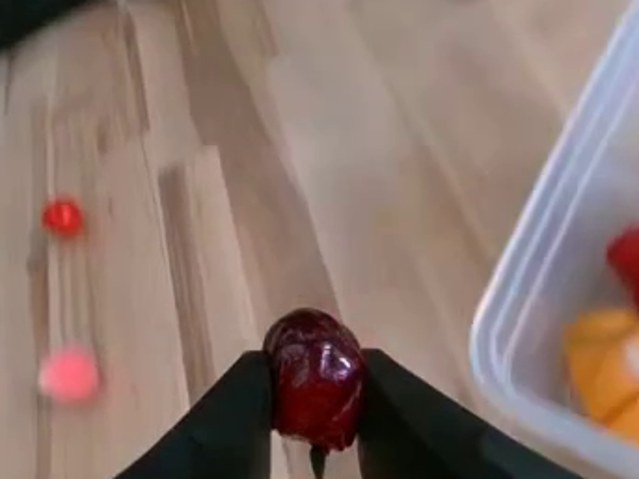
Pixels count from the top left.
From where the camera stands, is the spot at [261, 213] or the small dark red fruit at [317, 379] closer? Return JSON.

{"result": "small dark red fruit at [317, 379]"}

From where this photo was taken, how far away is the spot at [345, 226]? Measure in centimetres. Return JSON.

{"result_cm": 32.5}

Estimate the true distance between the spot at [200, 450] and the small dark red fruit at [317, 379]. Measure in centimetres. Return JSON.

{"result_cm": 3.1}

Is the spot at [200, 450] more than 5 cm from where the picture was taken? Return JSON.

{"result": true}

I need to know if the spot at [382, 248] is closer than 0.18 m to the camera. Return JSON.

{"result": false}

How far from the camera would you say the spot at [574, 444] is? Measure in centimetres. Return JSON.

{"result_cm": 16.9}

